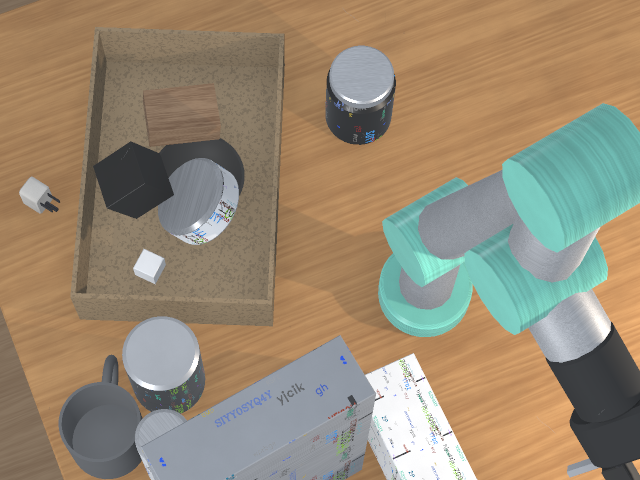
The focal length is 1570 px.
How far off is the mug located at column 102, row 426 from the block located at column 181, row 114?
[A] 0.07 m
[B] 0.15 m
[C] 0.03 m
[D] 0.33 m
D
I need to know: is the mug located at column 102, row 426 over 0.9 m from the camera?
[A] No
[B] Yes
B
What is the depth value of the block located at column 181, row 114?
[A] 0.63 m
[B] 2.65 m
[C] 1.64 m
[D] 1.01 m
C
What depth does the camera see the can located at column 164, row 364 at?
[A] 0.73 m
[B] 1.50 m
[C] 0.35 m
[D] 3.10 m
B
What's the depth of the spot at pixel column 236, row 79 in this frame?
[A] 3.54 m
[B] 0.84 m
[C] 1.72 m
C
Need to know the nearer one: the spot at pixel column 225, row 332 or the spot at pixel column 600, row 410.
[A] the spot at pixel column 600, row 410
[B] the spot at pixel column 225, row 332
A
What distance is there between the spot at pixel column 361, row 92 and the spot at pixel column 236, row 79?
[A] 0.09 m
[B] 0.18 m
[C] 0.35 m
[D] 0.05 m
B
